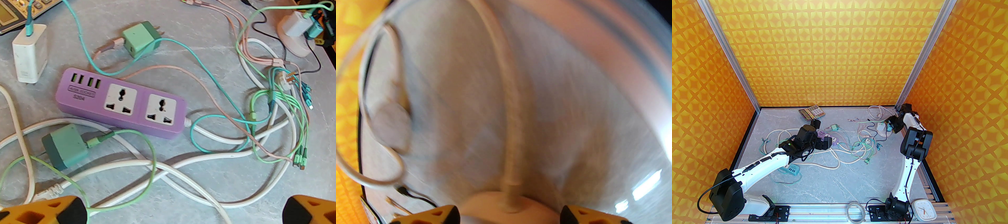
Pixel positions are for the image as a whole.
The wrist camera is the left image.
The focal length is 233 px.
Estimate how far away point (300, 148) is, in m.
0.351
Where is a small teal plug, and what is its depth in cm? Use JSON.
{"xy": [314, 31], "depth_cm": 42.5}
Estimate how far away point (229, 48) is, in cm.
39.6
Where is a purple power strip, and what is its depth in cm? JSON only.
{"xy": [124, 103], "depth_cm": 26.7}
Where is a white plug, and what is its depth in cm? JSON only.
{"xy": [296, 25], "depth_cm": 42.4}
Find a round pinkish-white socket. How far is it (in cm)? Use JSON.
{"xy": [293, 45], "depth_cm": 44.8}
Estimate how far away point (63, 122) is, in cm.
25.8
